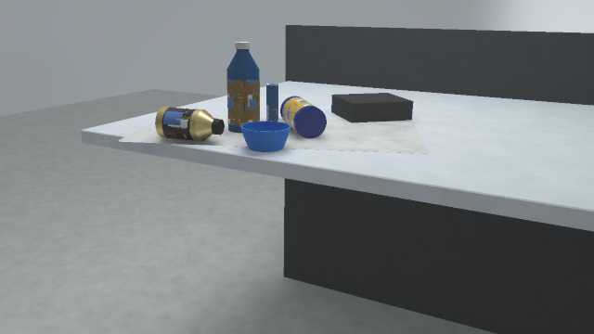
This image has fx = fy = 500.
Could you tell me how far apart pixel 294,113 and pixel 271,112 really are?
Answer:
0.159m.
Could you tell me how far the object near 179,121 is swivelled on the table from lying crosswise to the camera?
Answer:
17 deg.
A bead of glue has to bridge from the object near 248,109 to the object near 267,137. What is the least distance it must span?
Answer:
0.078m.
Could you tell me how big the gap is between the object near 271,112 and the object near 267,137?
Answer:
0.189m.
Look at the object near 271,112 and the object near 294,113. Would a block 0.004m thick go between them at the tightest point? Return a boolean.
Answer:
True
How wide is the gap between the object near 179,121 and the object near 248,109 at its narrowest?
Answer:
0.062m.
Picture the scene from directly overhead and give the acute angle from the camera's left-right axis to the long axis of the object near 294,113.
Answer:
76 deg.
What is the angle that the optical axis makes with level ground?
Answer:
17 deg.
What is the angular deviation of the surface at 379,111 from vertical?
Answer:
0 deg.
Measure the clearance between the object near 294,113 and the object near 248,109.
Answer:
0.052m.
